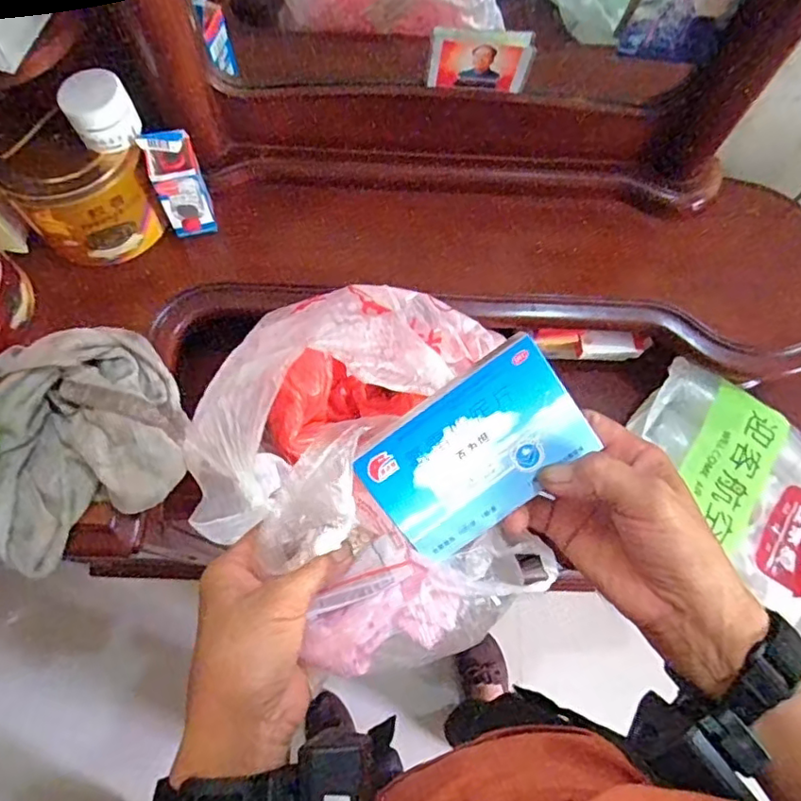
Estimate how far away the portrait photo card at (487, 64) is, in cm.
52.9
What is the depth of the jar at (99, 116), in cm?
50.7
